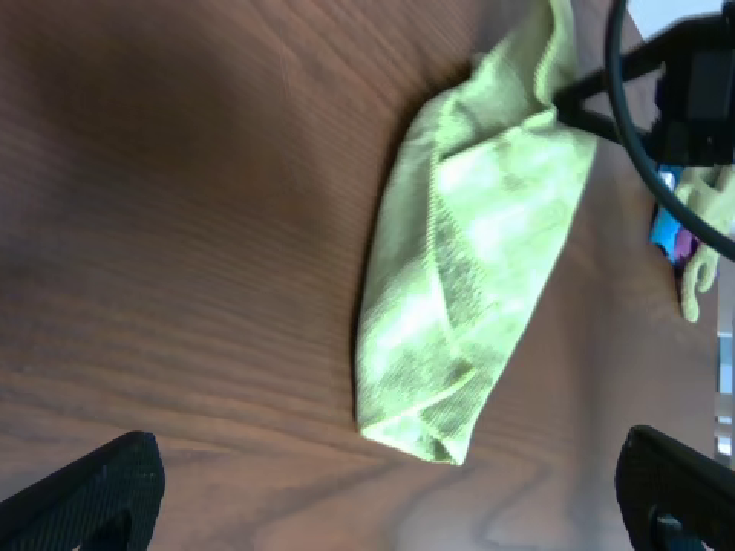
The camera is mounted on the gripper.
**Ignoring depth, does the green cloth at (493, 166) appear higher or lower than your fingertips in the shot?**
higher

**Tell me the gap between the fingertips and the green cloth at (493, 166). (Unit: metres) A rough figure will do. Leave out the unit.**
0.24

